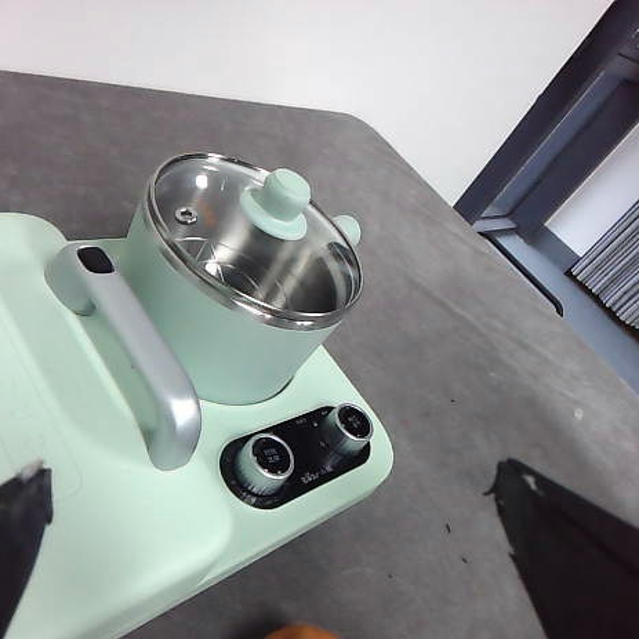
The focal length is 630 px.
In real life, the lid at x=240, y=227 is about 6.1 in long.
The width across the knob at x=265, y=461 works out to 1.6 in.
